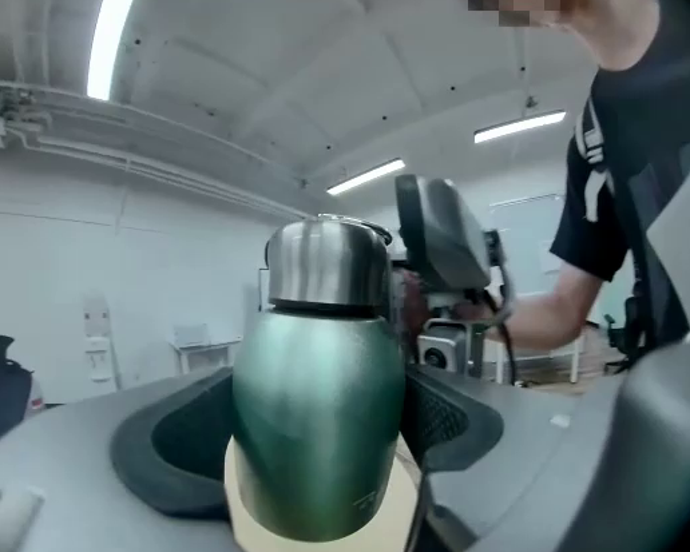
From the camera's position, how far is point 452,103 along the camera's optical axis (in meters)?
2.196

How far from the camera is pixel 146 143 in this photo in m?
1.606

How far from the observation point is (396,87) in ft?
6.664

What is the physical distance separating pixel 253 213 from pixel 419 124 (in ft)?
10.223

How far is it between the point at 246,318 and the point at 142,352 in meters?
1.553

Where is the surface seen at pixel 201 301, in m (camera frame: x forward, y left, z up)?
(2.316, 1.929, -0.364)

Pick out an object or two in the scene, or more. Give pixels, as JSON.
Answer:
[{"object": "green bottle", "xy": [318, 421]}, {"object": "lid", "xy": [324, 261]}]

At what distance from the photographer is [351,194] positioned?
4.306m

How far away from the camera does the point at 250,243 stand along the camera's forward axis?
3112mm

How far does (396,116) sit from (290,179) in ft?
7.368

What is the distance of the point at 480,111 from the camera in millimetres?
2235

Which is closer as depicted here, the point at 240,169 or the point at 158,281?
the point at 158,281

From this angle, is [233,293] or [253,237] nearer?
[233,293]

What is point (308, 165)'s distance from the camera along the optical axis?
3.516m

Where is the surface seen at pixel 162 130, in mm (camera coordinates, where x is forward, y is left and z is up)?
(1636, 2344, 1939)

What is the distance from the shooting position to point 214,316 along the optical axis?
8.061ft

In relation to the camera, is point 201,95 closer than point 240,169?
Yes

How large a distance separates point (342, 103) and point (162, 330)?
380.5 cm
